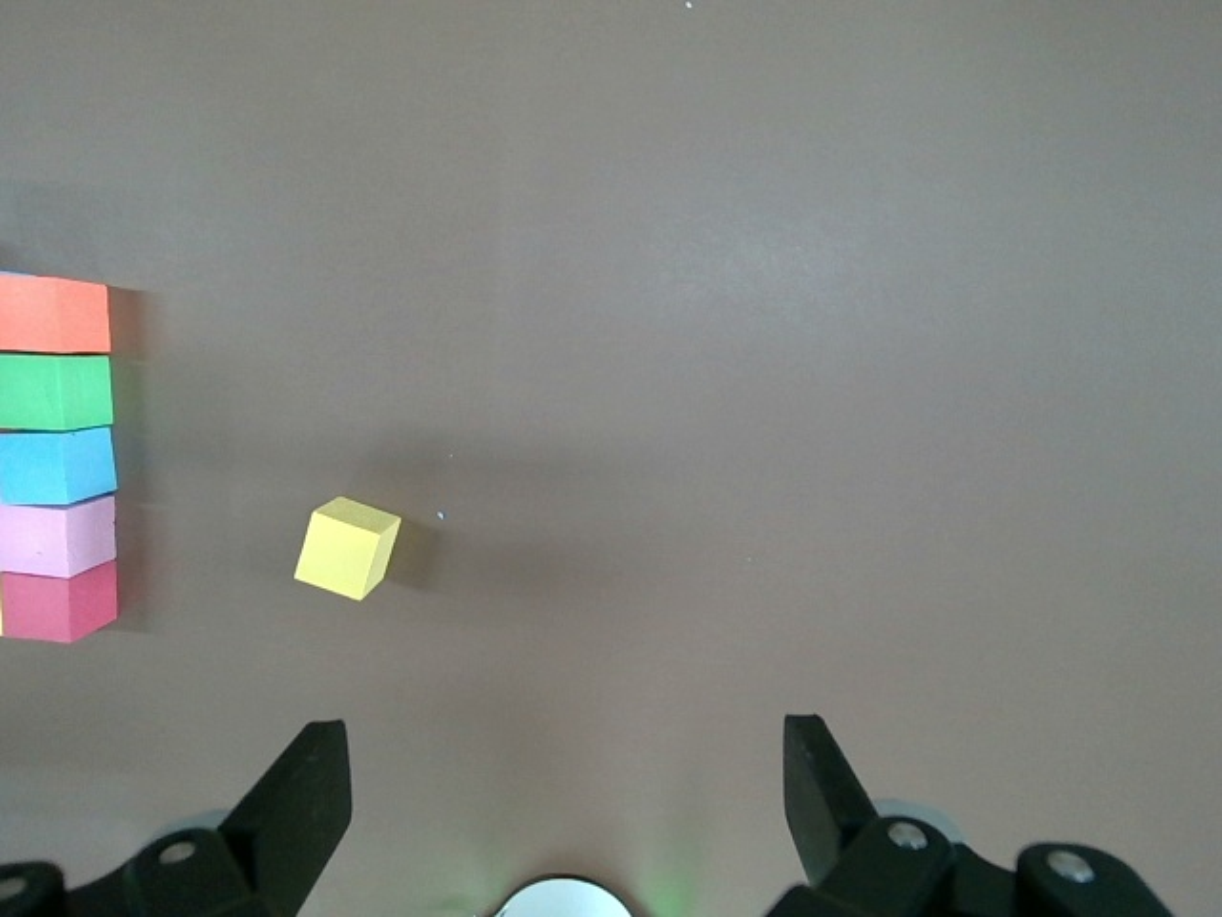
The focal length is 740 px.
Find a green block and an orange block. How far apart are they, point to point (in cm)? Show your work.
Green block: at (48, 392), depth: about 60.2 cm
Orange block: at (48, 314), depth: about 59.2 cm
Gap in the image plane: about 6.3 cm
Depth gap = 60.2 - 59.2 = 1.0 cm
Total distance = sqrt(gap in the image plane^2 + depth gap^2) = sqrt(6.3^2 + 1.0^2) = 6.4 cm
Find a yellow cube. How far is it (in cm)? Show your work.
Position in the image: (350, 535)
Edge pixels: (332, 591), (361, 504)
Size in the image = sqrt((361 - 332)^2 + (591 - 504)^2) = 92 px
True size: about 7.9 cm
Distance from the camera = focal length * true size / size in the image = 740 * 7.9 / 92 = 63.5 cm
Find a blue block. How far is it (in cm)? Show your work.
Position in the image: (48, 469)
Edge pixels: (54, 431), (59, 504)
Size in the image = sqrt((59 - 54)^2 + (504 - 431)^2) = 73 px
True size: about 6.1 cm
Distance from the camera = focal length * true size / size in the image = 740 * 6.1 / 73 = 61.8 cm
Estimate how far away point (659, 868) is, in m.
0.722
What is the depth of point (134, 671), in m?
0.706
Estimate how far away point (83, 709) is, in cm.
71.5
